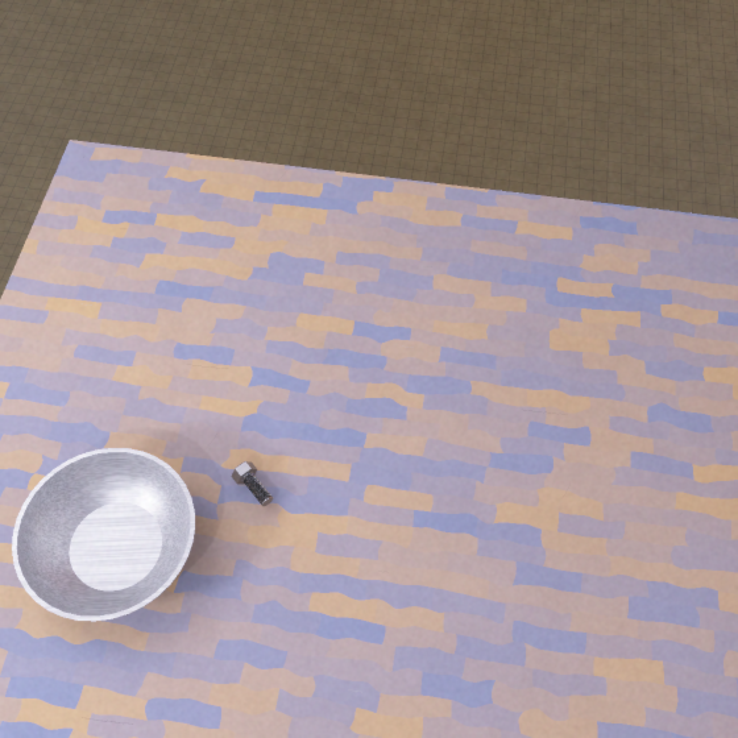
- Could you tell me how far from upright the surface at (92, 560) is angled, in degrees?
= 90
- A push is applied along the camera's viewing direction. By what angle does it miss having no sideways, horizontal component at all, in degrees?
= 30
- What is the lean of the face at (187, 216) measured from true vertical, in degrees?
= 90
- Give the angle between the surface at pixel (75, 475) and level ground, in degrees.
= 63
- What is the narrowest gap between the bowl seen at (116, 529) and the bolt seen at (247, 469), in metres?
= 0.039
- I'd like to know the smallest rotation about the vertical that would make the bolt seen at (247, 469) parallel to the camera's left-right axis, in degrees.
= 51
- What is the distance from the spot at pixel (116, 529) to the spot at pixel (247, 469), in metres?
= 0.099
